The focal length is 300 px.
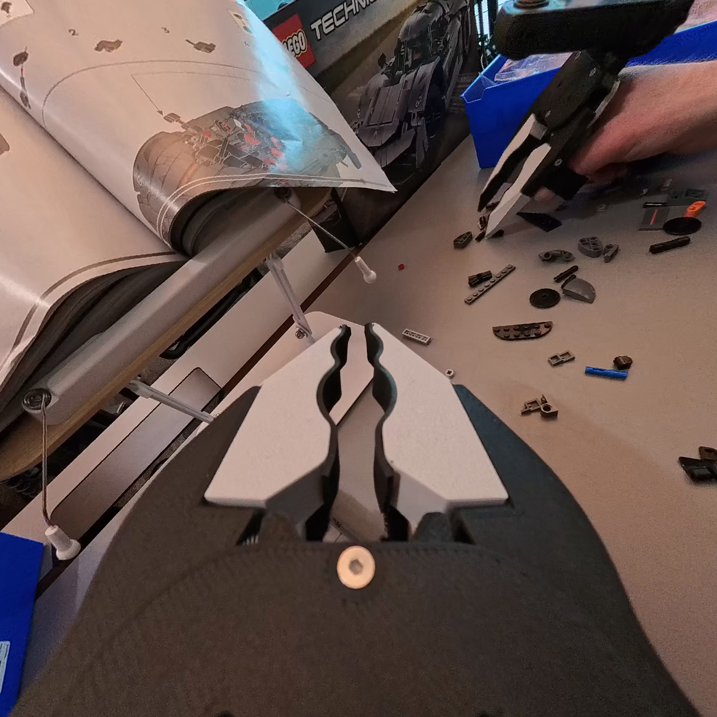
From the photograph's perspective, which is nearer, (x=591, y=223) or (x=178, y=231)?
(x=178, y=231)

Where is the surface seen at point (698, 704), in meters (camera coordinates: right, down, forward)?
(0.145, 0.148, 0.128)

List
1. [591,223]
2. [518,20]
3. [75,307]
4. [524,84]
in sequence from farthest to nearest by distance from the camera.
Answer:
[524,84]
[591,223]
[518,20]
[75,307]

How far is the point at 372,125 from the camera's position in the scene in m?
0.421

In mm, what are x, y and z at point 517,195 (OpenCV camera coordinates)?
(162, -167, 307)

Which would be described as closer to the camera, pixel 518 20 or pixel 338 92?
pixel 518 20

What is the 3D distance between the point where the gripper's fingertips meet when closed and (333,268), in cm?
35.1

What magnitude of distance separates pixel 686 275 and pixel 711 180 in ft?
0.430

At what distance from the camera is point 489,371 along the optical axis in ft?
0.858

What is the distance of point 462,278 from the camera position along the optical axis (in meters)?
0.345

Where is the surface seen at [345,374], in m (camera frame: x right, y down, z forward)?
(-0.014, 0.017, 0.324)

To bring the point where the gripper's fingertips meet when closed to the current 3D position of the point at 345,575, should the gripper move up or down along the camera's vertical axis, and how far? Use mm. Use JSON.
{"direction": "down", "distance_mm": 51}

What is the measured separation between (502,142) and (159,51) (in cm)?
42.0

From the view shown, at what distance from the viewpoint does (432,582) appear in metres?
0.047

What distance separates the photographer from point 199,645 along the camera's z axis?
0.136 feet

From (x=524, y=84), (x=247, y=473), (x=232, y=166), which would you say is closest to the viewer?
(x=247, y=473)

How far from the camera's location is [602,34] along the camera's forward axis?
22.4cm

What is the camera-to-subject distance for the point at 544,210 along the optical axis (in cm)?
34.9

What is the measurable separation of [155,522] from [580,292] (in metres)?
0.323

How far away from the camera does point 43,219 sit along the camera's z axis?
0.154 meters

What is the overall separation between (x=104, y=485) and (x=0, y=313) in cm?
33.8

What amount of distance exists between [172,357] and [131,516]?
1.261 meters

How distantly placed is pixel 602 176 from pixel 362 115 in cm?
30.0

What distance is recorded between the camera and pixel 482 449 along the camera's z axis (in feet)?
0.242

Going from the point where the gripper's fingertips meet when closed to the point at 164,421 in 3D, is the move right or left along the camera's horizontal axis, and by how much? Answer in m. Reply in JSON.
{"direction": "left", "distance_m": 0.266}

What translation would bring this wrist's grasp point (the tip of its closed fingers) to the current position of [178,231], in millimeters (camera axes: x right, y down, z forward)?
(-109, -61, 30)

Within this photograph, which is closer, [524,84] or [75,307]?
[75,307]
